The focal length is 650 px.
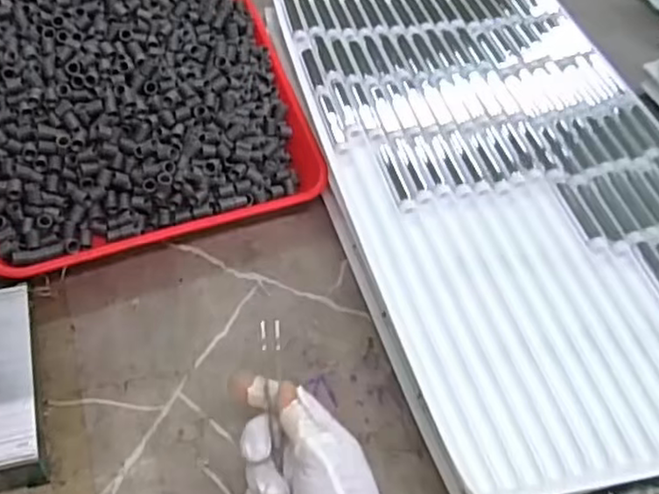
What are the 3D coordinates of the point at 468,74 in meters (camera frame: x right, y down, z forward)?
(0.132, -0.170, 0.651)

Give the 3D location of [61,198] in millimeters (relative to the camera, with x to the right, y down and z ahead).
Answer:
(-220, -38, 510)

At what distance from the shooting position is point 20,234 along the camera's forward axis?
49.2 centimetres

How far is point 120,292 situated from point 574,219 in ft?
1.229

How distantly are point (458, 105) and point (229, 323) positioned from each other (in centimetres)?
29.5

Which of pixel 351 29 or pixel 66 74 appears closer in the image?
pixel 66 74

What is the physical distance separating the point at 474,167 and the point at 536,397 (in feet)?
0.627

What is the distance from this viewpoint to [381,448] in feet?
1.660

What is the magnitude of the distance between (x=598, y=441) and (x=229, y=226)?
0.308 m

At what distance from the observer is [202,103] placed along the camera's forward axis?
0.548 metres

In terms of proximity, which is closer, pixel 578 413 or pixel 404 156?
pixel 578 413

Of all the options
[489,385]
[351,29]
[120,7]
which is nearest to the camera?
[489,385]

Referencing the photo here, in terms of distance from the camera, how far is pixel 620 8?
34.26 inches

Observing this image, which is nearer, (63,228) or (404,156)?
(63,228)

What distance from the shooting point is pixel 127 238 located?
0.521m

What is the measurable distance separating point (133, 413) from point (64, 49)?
31.0cm

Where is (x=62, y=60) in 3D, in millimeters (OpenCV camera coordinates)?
(-231, -160, 523)

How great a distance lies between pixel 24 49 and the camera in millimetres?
520

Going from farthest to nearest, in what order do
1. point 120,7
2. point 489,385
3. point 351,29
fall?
point 351,29 > point 120,7 > point 489,385

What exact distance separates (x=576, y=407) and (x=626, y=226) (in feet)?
0.572

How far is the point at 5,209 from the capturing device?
0.492 meters

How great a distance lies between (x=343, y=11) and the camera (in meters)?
0.661

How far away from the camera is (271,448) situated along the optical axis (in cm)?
43.7
